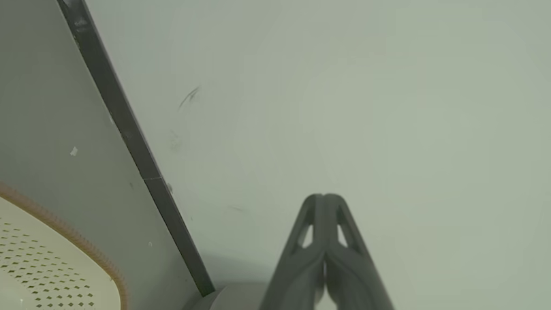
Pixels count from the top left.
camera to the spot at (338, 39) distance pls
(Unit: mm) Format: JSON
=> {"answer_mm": 493}
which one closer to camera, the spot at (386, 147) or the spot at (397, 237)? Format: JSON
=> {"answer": "spot at (386, 147)"}
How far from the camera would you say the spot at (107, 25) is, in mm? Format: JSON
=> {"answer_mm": 582}
